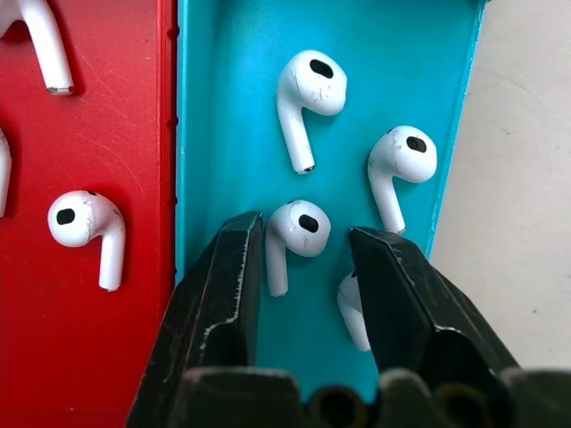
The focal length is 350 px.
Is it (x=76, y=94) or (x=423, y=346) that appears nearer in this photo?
(x=423, y=346)

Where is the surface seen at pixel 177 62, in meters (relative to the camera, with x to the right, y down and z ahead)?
(-0.022, -0.033, 0.076)

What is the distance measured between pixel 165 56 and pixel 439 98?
0.073m

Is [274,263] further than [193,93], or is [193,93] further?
[274,263]

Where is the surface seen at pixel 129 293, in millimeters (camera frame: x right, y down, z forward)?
(-45, 24, 104)

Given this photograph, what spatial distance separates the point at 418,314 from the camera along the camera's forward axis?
0.063 meters

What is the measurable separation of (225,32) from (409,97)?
0.173 feet

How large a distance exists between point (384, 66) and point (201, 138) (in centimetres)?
5.3

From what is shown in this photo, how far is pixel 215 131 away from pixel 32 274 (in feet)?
0.224

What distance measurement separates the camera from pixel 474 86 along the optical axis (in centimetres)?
10.2

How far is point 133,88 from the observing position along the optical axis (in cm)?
9.1

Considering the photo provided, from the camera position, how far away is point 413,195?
0.340ft

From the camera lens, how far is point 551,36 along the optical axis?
100 mm

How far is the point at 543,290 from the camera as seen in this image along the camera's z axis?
0.121m

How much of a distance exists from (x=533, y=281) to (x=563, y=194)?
3.1 cm

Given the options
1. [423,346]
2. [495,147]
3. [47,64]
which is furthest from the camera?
[495,147]

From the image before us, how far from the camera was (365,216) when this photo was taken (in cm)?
10.5

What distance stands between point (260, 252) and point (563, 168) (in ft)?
0.326

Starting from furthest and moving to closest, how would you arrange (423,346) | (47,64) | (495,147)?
(495,147) > (47,64) > (423,346)

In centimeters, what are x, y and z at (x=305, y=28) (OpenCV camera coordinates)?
(0.7, -4.9, 9.2)

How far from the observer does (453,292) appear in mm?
69

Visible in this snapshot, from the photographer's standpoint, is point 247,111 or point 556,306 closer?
point 247,111

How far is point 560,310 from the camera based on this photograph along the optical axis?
0.124 m
